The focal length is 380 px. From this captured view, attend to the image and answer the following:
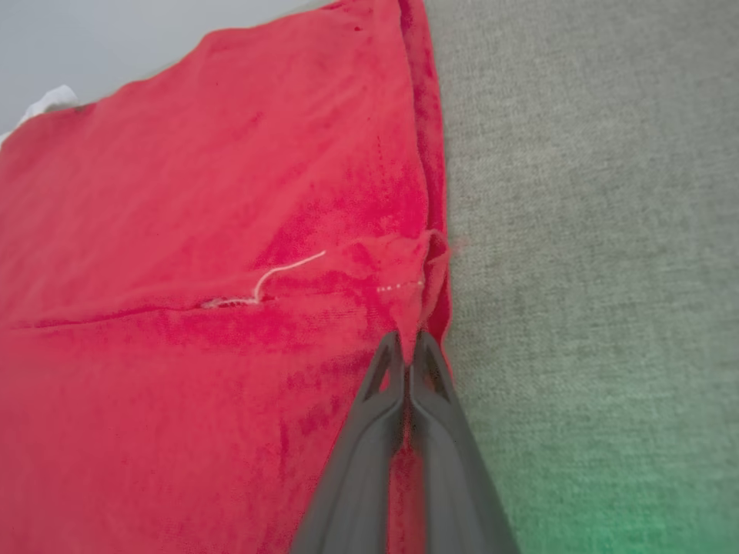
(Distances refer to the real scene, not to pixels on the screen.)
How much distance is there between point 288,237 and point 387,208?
35mm

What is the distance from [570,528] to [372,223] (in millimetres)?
97

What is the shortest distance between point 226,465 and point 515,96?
0.488ft

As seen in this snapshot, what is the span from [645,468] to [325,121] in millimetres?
150

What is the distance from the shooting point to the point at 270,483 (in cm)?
10.6

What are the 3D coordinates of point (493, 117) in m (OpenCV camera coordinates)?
(0.042, -0.055, 0.126)

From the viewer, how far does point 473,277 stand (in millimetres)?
111

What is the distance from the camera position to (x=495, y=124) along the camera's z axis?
4.90 inches

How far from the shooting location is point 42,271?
7.24 inches

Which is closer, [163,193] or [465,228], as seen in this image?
[465,228]

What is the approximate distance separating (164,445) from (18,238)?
16.3cm

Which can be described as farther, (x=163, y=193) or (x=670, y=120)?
(x=163, y=193)

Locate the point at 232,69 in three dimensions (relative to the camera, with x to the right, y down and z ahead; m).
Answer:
(-0.064, -0.097, 0.180)

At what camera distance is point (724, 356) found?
81mm

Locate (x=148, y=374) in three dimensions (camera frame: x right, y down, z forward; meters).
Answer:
(-0.076, 0.034, 0.135)

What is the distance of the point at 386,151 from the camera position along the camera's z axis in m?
0.13

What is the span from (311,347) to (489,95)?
0.10 m

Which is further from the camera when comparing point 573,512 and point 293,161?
point 293,161

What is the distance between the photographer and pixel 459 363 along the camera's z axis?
10.4cm

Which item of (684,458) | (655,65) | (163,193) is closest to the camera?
(684,458)

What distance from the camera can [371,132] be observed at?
138mm

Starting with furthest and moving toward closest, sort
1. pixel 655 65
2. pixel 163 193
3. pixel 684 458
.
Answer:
pixel 163 193 → pixel 655 65 → pixel 684 458

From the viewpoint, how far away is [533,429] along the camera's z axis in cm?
9.2
